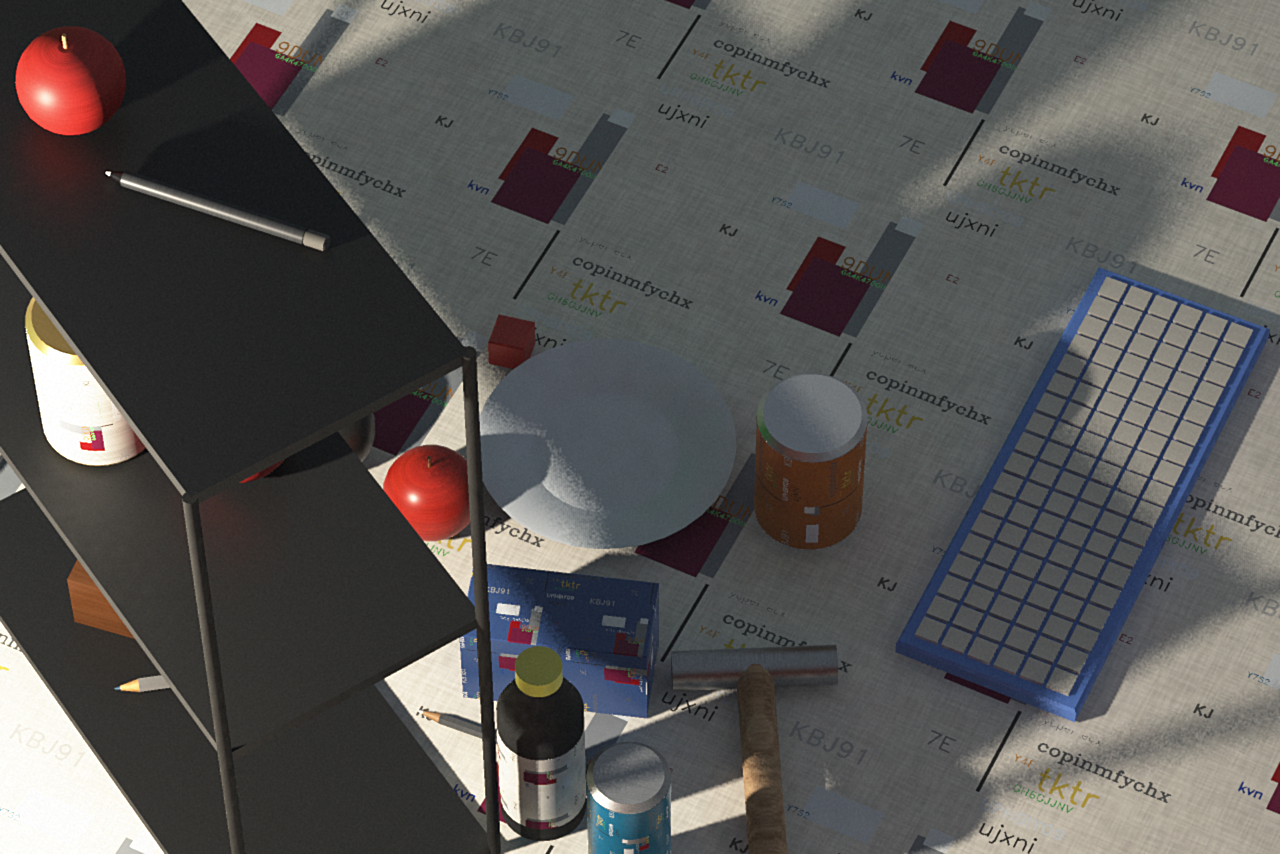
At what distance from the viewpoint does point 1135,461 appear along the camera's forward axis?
3156mm

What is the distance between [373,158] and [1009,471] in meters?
0.536

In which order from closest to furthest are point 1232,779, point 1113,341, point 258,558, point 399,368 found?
1. point 399,368
2. point 258,558
3. point 1232,779
4. point 1113,341

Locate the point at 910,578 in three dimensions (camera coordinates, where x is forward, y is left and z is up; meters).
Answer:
(3.118, -0.184, -0.103)

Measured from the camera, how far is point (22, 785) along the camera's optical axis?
9.909ft

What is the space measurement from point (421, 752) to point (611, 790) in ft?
0.682

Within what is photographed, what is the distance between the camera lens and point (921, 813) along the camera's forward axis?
118.34 inches

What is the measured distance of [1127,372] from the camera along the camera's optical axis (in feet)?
10.505

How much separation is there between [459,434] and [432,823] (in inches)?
12.73

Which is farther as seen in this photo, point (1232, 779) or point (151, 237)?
point (1232, 779)

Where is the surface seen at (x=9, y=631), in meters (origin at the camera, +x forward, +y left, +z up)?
(3.087, 0.424, -0.138)

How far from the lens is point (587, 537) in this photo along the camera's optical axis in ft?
10.243

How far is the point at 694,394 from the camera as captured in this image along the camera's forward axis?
10.487 feet

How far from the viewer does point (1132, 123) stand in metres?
3.360

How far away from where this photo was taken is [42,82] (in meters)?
2.618

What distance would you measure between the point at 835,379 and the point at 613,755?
1.142 ft

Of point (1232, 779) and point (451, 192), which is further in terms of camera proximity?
point (451, 192)
